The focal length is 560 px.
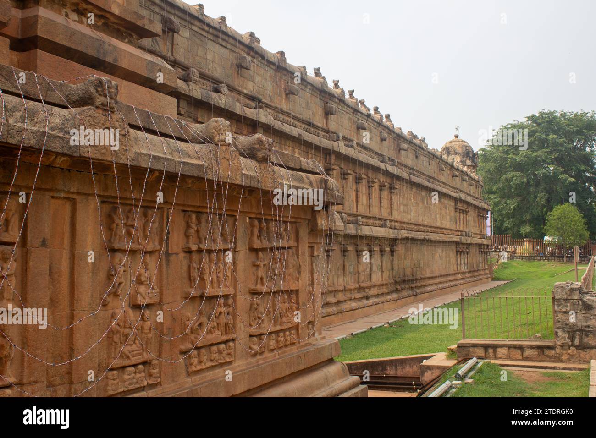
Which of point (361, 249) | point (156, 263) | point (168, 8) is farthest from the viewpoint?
point (361, 249)

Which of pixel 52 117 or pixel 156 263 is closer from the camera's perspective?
pixel 52 117

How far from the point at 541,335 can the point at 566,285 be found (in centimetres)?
155

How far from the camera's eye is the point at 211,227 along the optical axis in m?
5.45

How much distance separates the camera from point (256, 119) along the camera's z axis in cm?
1292

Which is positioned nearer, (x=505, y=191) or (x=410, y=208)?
(x=410, y=208)

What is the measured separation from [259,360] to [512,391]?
4171 mm

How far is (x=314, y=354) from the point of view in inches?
272

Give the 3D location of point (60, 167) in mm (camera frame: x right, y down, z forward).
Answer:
(-1706, -371, 4023)

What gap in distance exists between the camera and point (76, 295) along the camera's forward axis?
4129 millimetres

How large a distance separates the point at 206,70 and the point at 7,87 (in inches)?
325

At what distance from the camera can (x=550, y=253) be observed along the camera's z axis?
151ft

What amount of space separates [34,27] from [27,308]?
278 cm

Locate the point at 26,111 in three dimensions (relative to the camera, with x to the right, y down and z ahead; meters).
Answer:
(-1.81, -0.72, 3.74)

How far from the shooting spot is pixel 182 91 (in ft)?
34.5

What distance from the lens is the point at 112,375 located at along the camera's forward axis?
4363 millimetres

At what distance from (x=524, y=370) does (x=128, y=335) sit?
7295 mm

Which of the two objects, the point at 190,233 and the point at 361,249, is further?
the point at 361,249

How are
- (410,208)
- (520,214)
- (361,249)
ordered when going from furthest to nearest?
(520,214)
(410,208)
(361,249)

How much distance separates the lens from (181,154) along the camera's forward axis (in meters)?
4.94

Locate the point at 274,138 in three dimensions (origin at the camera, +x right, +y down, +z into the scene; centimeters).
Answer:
(-59, -204, 1416)

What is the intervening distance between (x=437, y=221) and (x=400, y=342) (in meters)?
16.2

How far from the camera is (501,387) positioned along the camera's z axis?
8.23 m
